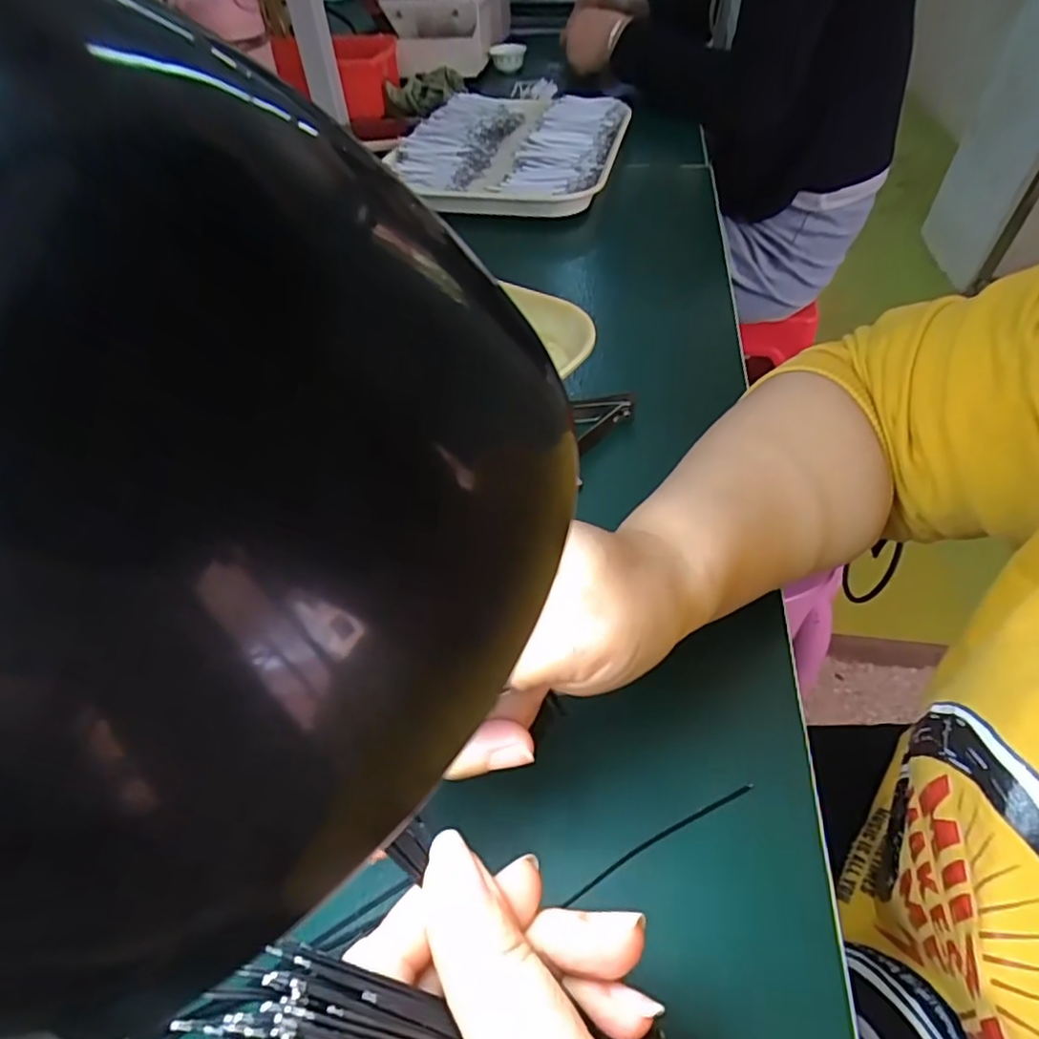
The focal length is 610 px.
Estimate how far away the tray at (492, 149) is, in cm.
64.0
